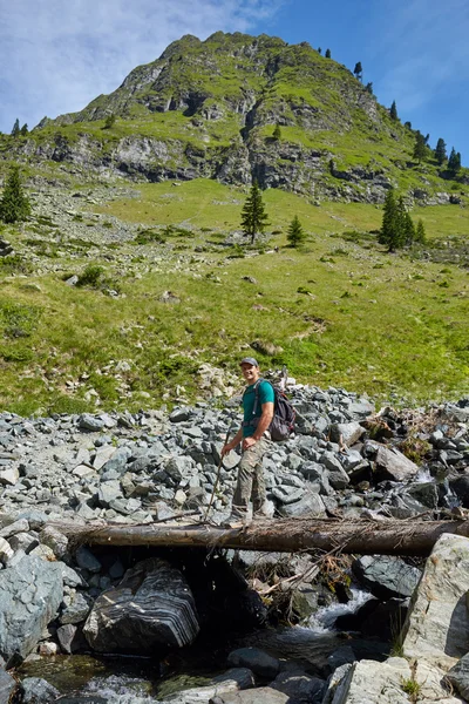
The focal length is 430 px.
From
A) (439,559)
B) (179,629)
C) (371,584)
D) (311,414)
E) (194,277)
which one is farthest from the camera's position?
(194,277)

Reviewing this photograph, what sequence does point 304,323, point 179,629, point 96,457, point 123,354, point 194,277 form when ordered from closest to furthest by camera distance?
1. point 179,629
2. point 96,457
3. point 123,354
4. point 304,323
5. point 194,277

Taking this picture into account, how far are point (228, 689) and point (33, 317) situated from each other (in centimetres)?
2045

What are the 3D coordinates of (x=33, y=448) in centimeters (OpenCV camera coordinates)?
(-591, 284, 1270)

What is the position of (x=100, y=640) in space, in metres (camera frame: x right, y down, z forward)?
(-2.01, 4.32, 6.48)

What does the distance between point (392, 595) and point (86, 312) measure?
21141 mm

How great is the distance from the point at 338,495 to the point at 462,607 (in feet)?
25.2

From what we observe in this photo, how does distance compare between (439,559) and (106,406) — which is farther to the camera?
(106,406)

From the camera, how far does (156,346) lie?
22.7 meters

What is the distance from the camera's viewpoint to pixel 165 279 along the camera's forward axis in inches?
1355

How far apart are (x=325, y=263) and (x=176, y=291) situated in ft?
98.6

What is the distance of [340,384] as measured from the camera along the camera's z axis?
71.7 ft

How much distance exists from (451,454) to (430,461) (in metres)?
0.68

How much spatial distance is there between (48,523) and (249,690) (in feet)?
15.6

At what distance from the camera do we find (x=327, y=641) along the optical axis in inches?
275

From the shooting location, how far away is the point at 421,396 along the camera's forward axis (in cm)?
2097

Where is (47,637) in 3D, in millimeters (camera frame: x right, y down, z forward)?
(-2828, 4317, 6531)

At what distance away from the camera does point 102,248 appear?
56906 mm

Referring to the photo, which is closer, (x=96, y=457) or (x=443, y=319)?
(x=96, y=457)

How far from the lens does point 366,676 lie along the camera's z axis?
394 cm

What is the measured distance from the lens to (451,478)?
1237cm

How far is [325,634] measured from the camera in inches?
286
